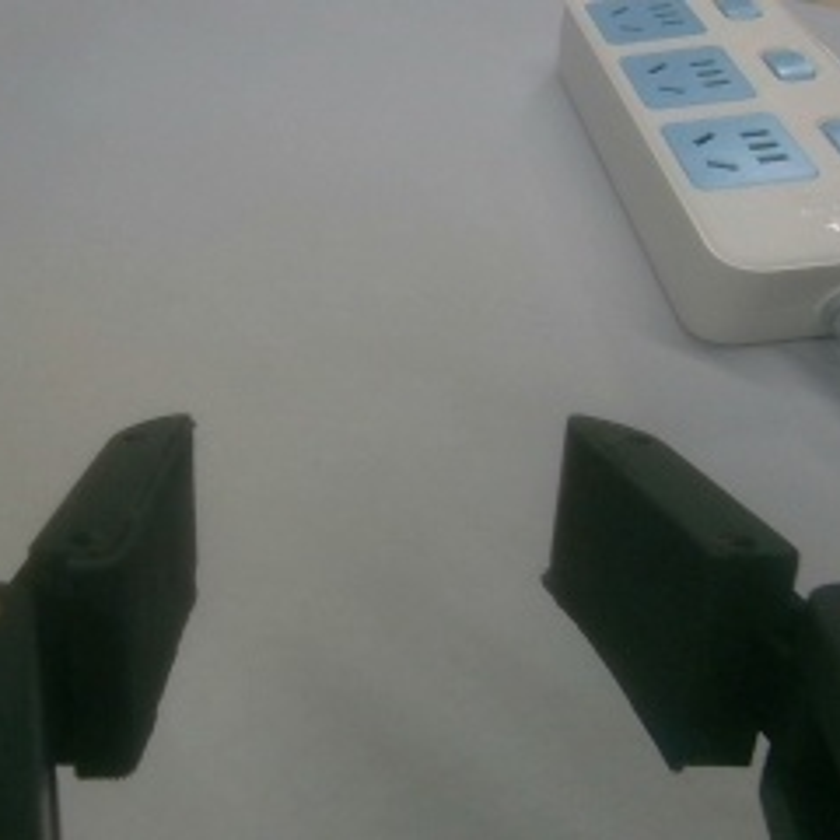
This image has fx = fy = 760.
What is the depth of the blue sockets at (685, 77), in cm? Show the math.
Real size ≈ 3.5 cm
Edges: (630, 83), (741, 72)
Size in the image = √((741 - 630)² + (83 - 72)²) = 112 px
Depth = focal length × real size / size in the image = 760 × 3.5 / 112 = 23.8 cm
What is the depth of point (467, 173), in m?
0.273
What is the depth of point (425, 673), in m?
0.166
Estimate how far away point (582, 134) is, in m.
0.280
